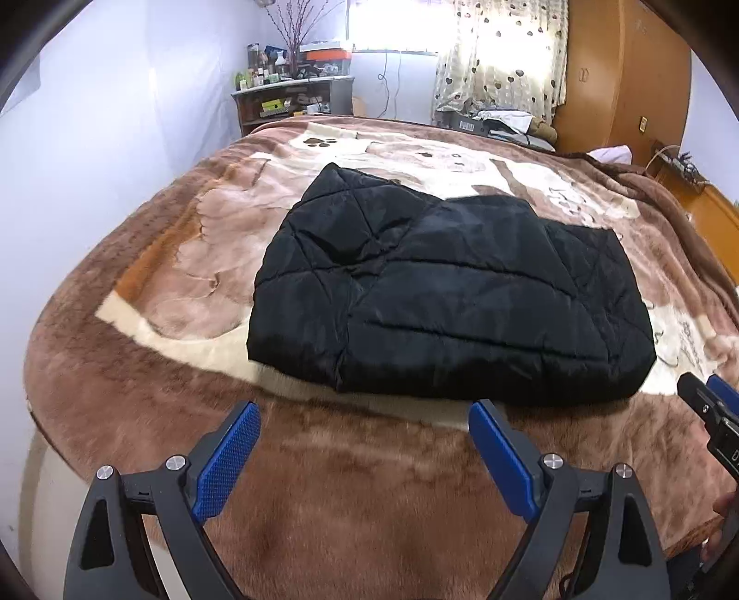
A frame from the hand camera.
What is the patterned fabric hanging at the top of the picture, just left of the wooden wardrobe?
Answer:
A curtain
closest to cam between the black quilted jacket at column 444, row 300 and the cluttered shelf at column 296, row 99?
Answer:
the black quilted jacket
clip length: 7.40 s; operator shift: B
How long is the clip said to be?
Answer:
7.40 s
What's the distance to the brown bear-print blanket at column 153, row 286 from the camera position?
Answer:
37.3 centimetres
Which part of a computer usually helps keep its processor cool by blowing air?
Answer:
The fan
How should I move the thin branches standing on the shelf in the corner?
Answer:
Hold them gently near the base and lift slowly so the thin twigs don't snap.
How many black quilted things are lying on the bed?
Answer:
There is one.
